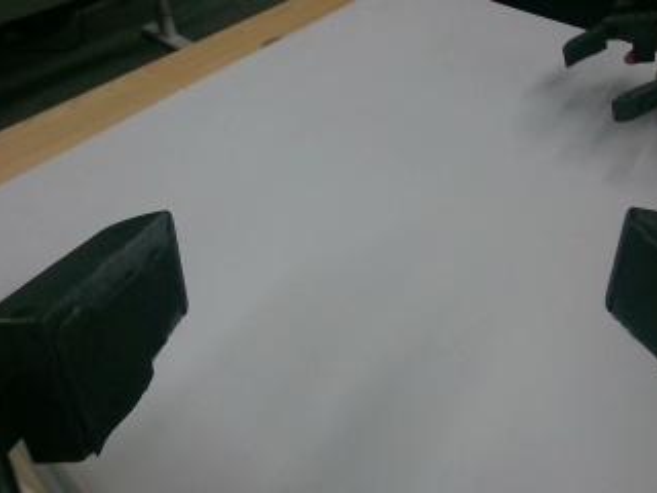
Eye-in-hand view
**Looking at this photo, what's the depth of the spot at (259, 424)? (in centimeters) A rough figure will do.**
~25 centimeters

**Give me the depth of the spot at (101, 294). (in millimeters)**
~69 millimeters

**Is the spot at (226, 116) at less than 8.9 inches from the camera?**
no

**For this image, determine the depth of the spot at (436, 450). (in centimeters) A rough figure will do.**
~23 centimeters

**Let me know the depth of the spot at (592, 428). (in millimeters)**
~236 millimeters

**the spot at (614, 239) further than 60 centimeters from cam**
no

